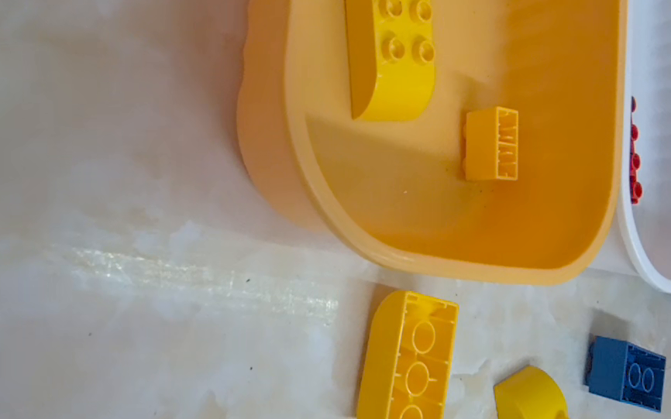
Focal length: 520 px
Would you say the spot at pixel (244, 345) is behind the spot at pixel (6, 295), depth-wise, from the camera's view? yes
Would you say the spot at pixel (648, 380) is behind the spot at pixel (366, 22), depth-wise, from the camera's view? yes
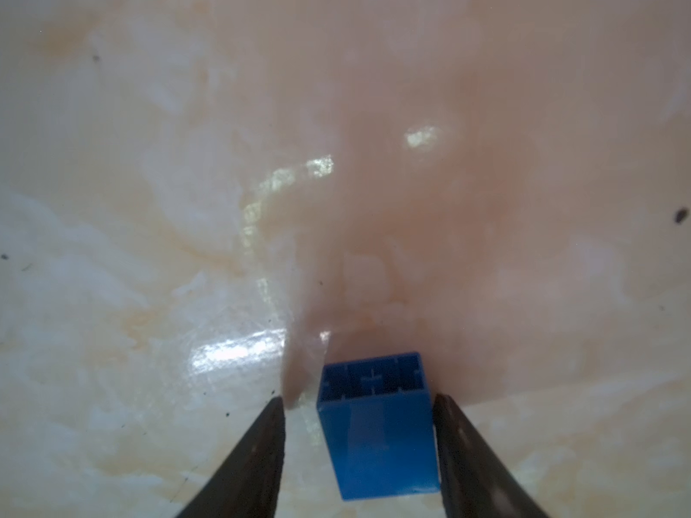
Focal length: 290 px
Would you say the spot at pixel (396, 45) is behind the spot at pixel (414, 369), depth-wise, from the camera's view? no
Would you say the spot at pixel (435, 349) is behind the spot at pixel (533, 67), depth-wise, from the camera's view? yes
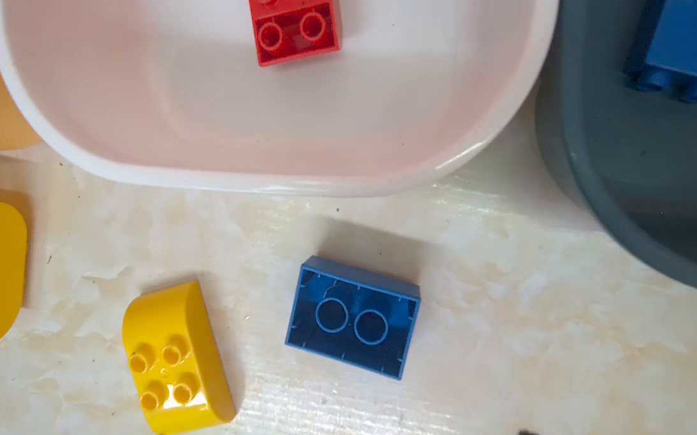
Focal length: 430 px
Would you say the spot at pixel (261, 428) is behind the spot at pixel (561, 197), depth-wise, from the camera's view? yes
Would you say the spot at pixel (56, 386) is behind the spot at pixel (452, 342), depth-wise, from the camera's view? yes
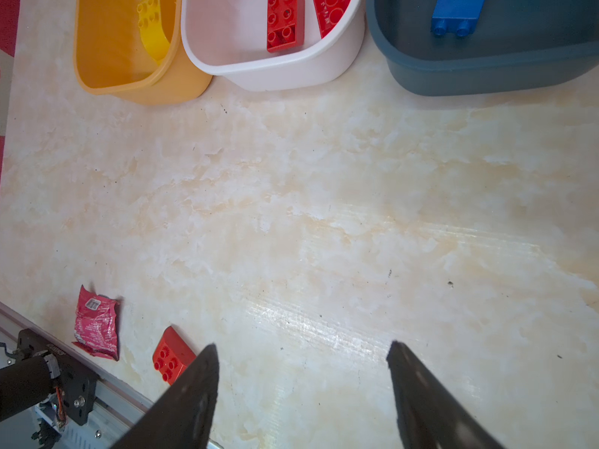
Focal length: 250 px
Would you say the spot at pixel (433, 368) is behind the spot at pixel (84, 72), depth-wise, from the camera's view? no
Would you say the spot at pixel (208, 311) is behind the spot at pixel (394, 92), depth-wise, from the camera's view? yes
